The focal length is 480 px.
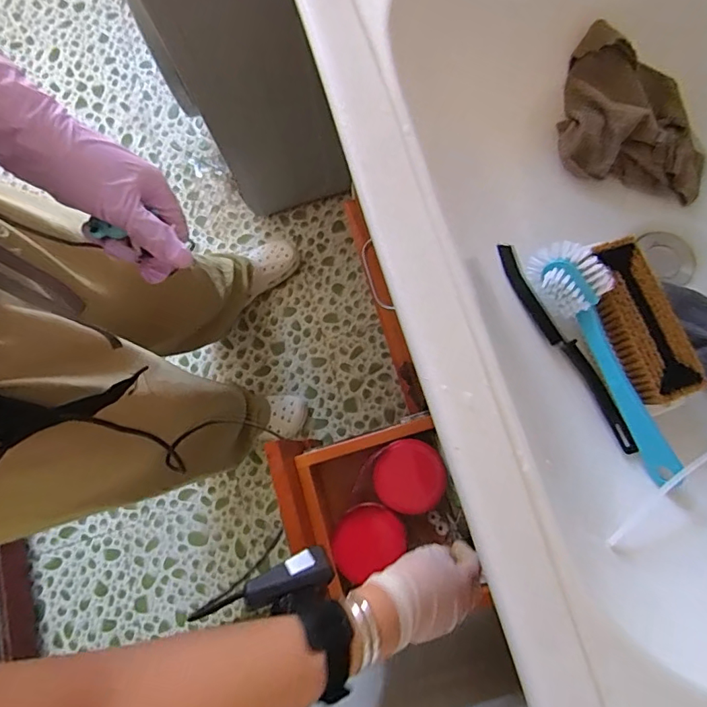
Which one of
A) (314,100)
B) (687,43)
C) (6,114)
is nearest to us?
(6,114)

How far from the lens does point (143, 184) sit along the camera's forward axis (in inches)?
13.11

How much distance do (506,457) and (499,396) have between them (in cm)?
4.1

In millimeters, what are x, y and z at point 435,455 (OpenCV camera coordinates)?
(93, 116, 551)

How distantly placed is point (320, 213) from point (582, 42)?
89.3 cm

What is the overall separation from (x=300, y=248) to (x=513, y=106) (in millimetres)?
846

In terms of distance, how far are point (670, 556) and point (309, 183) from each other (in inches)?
44.16

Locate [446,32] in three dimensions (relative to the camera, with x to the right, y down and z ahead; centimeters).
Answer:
(9.2, -31.7, 47.8)

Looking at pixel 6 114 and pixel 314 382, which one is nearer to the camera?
pixel 6 114

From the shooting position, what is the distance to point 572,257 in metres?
0.405

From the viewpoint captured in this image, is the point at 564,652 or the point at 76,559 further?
the point at 76,559

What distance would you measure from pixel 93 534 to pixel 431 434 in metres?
1.012

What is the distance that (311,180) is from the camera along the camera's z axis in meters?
1.246

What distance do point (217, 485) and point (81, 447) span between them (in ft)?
2.587

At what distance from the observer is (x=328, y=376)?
47.73 inches

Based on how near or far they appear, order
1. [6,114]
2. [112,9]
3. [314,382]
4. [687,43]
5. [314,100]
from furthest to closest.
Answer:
[112,9], [314,382], [314,100], [687,43], [6,114]

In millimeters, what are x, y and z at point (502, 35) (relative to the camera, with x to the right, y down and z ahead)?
(148, -315, 479)

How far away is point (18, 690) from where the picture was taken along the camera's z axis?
220mm

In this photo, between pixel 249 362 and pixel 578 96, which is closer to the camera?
pixel 578 96

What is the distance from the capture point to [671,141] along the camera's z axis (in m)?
0.458

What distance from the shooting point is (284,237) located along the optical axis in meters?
1.300

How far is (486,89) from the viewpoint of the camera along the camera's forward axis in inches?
19.64

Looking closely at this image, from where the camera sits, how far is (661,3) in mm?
432
